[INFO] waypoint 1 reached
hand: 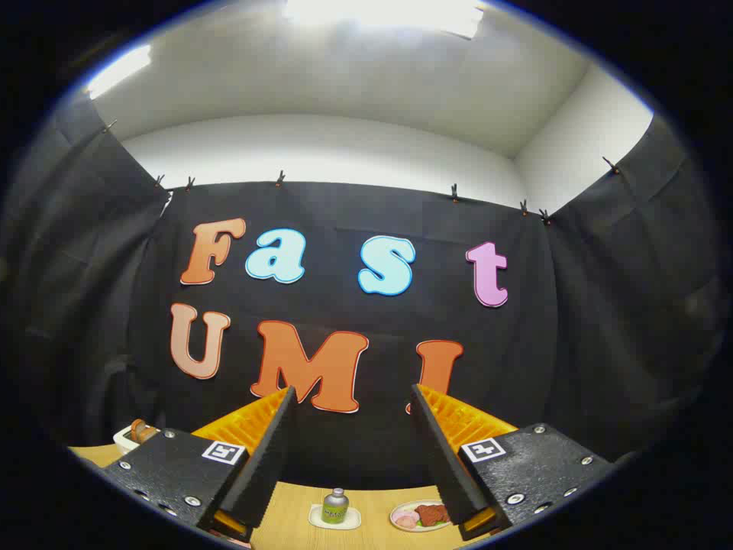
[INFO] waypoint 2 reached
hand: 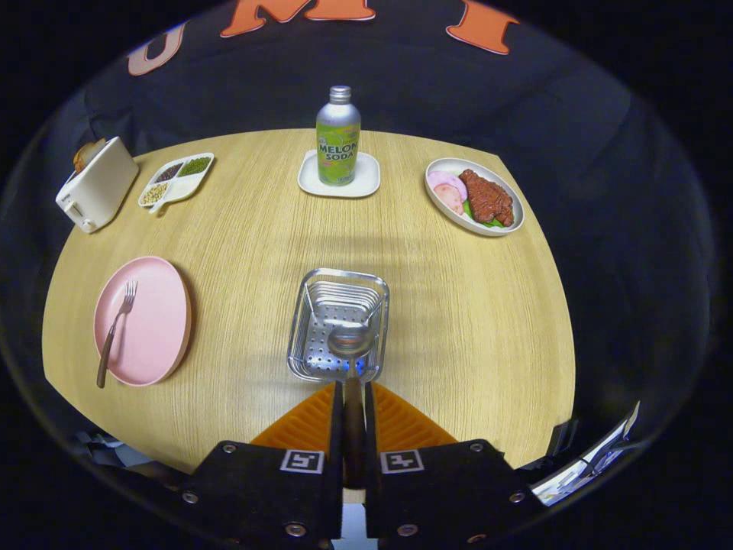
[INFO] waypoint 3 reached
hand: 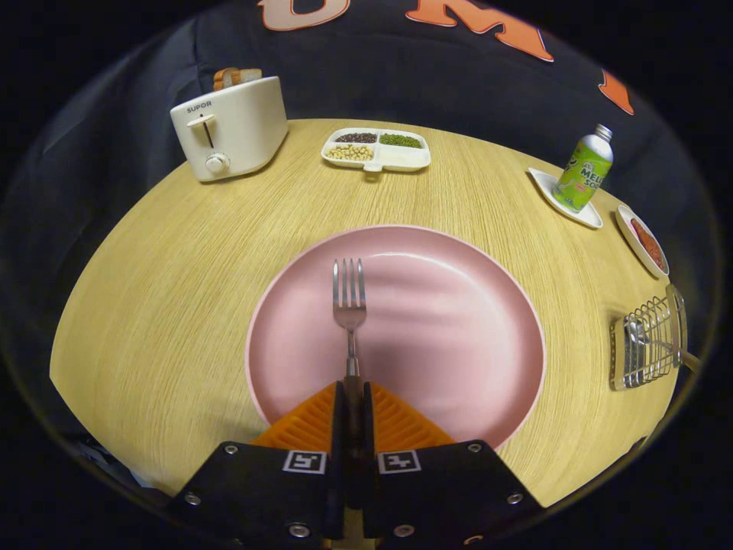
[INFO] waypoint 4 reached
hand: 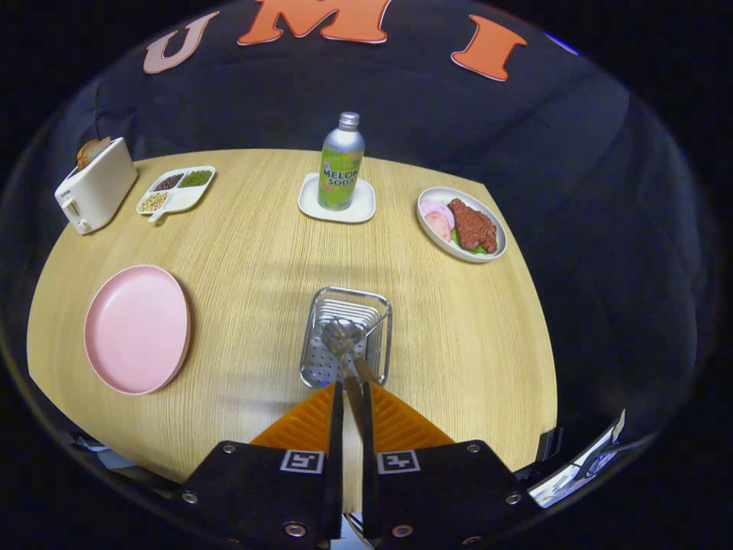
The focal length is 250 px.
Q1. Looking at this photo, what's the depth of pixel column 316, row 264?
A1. 360 millimetres

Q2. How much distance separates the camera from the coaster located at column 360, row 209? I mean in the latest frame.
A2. 440 millimetres

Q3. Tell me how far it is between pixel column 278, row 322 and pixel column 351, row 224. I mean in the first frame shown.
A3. 456 millimetres

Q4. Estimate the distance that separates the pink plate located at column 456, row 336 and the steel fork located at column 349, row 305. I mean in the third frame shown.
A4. 87 millimetres

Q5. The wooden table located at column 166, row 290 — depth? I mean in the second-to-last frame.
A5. 200 millimetres

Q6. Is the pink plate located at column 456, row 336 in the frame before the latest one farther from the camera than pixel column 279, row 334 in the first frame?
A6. No

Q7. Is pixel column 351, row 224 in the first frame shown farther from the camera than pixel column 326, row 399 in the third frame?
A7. Yes

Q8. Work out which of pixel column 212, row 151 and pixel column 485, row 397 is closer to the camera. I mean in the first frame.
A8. Pixel column 485, row 397

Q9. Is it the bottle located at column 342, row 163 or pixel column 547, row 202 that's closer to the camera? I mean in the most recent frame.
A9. The bottle located at column 342, row 163

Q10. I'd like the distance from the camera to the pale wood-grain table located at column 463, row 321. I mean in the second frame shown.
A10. 308 millimetres

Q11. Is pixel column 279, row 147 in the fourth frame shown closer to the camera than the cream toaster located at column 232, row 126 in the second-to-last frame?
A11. No

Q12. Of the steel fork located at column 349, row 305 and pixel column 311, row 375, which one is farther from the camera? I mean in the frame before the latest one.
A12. The steel fork located at column 349, row 305

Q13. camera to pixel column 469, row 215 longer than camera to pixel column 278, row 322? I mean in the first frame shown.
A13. Yes

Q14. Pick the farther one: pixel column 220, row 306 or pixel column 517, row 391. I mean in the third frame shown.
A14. Pixel column 220, row 306

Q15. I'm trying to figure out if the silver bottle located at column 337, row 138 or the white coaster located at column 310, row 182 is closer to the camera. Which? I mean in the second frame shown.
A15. The silver bottle

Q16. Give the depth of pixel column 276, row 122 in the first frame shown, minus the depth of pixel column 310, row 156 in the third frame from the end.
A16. 1309 millimetres

